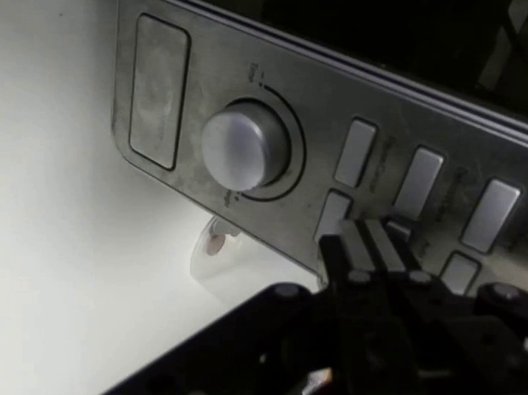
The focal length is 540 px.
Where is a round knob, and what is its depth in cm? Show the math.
Location: (244, 140)
Edges: (231, 105), (258, 186)
Size in the image = sqrt((258 - 231)^2 + (186 - 105)^2) = 85 px
True size: about 2.7 cm
Distance = focal length * true size / size in the image = 540 * 2.7 / 85 = 17.2 cm
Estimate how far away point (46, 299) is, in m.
0.264
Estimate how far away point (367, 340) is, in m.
0.099
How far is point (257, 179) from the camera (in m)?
0.174
